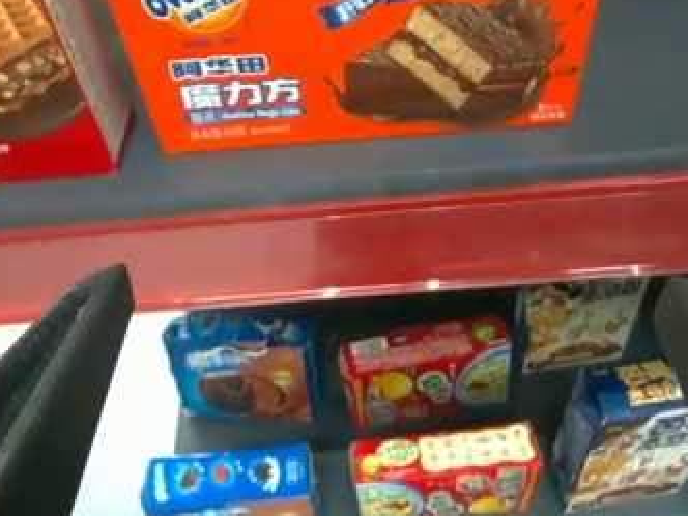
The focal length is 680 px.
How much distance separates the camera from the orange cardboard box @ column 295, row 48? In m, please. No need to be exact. Depth: 0.24 m.
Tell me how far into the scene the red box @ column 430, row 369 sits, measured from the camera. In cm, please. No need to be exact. Roughly 58 cm from the viewpoint.
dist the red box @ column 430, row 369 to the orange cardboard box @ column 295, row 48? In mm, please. 379 mm or so.
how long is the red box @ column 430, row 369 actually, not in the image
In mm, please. I'd say 145 mm.
